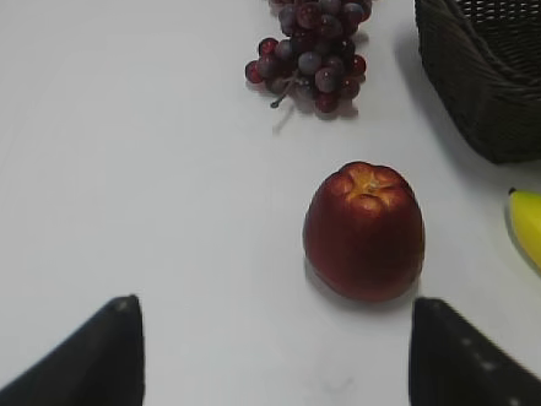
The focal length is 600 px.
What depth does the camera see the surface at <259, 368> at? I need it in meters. Approx. 0.349m.
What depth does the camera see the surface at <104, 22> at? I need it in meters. Approx. 0.527m.
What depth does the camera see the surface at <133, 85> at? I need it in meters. Approx. 0.481m.
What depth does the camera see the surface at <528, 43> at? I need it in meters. Approx. 0.517m.
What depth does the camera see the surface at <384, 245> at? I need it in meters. Approx. 0.329m.
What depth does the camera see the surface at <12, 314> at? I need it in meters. Approx. 0.361m.
